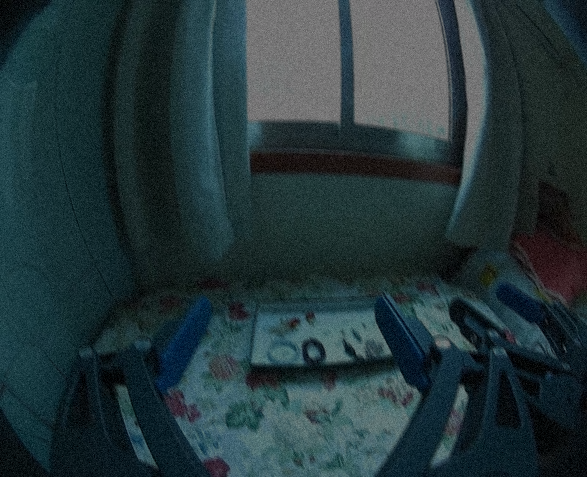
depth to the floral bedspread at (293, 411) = 0.328 m
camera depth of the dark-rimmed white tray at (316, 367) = 0.400 m
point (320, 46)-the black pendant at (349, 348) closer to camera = the black pendant at (349, 348)
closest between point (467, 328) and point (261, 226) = point (467, 328)
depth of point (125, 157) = 0.489 m
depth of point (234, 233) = 0.644 m
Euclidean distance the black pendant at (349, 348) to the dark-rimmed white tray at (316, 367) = 0.099 m
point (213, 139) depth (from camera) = 0.502 m
